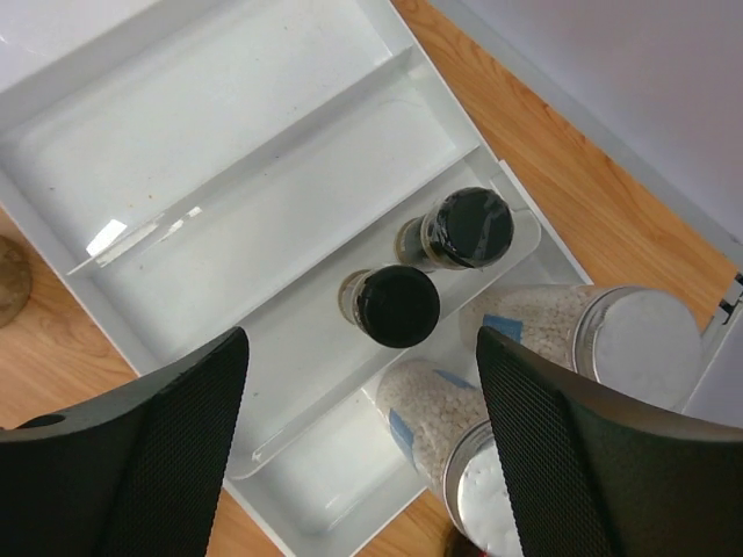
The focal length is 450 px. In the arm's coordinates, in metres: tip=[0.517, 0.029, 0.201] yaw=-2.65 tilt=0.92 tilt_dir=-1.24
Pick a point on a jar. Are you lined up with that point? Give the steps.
Jar: at (466, 232)
Where the gripper would land, going straight down: (314, 315)
Gap right in the picture ≈ 0.065 m
Gap up in the picture ≈ 0.046 m
Picture right, in the arm's axes = (cos(yaw), sin(yaw)) = (cos(-2.65), sin(-2.65)) = (-0.882, -0.472)
Picture up, in the arm's axes = (-sin(yaw), cos(yaw)) = (0.472, -0.882)
Move = gap right · picture right + gap up · picture up = 0.065 · (-0.882, -0.472) + 0.046 · (0.472, -0.882) = (-0.036, -0.071) m
Goal = tip + move = (0.517, 0.029) + (-0.036, -0.071) = (0.481, -0.042) m
Distance to move = √((-0.036)² + (-0.071)²) = 0.080 m
Lined up (within 0.02 m)? 0.080 ≥ 0.02, so no
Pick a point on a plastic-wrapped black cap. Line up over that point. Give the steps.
Plastic-wrapped black cap: at (398, 301)
Where the gripper would land, going straight down: (314, 315)
Gap right in the picture ≈ 0.031 m
Gap up in the picture ≈ 0.012 m
Picture right, in the arm's axes = (cos(yaw), sin(yaw)) = (cos(-2.65), sin(-2.65)) = (-0.882, -0.472)
Picture up, in the arm's axes = (-sin(yaw), cos(yaw)) = (0.472, -0.882)
Move = gap right · picture right + gap up · picture up = 0.031 · (-0.882, -0.472) + 0.012 · (0.472, -0.882) = (-0.022, -0.025) m
Goal = tip + move = (0.517, 0.029) + (-0.022, -0.025) = (0.495, 0.004) m
Distance to move = √((-0.022)² + (-0.025)²) = 0.033 m
Already lined up (within 0.02 m)? 0.033 ≥ 0.02, so no
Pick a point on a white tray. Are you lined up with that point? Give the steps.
White tray: at (210, 163)
Where the gripper would land, going straight down: (314, 315)
Gap right in the picture ≈ -0.070 m
Gap up in the picture ≈ 0.104 m
Picture right, in the arm's axes = (cos(yaw), sin(yaw)) = (cos(-2.65), sin(-2.65)) = (-0.882, -0.472)
Picture up, in the arm's axes = (-sin(yaw), cos(yaw)) = (0.472, -0.882)
Move = gap right · picture right + gap up · picture up = -0.070 · (-0.882, -0.472) + 0.104 · (0.472, -0.882) = (0.111, -0.059) m
Goal = tip + move = (0.517, 0.029) + (0.111, -0.059) = (0.628, -0.030) m
Distance to move = √(0.111² + (-0.059)²) = 0.126 m
Lined up (within 0.02 m)? 0.126 ≥ 0.02, so no
